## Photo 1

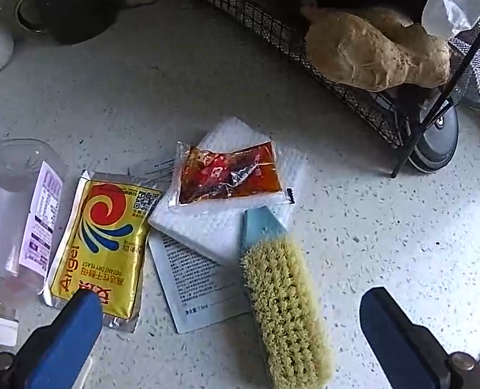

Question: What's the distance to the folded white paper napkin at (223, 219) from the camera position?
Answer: Roughly 0.207 metres.

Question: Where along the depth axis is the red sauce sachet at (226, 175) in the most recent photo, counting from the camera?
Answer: Roughly 0.214 metres.

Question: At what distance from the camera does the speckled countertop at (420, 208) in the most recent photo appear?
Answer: Roughly 0.222 metres.

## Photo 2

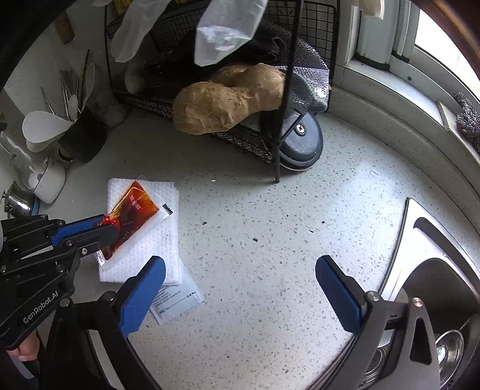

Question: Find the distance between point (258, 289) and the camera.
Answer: Roughly 0.146 metres.

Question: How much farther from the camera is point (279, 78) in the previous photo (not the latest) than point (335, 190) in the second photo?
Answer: 0.107 metres.

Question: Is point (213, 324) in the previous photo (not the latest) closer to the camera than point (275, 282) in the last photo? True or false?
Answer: False.

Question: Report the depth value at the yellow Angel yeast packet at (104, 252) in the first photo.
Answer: Roughly 0.194 metres.

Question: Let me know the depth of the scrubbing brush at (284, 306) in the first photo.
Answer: Roughly 0.165 metres.

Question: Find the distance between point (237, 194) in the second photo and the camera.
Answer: Roughly 0.185 metres.

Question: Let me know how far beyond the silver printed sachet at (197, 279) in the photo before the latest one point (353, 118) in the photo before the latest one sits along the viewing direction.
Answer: Roughly 0.065 metres.

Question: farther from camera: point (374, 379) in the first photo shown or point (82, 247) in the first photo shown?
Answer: Point (82, 247) in the first photo shown.

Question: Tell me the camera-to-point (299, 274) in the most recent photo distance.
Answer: Roughly 0.146 metres.

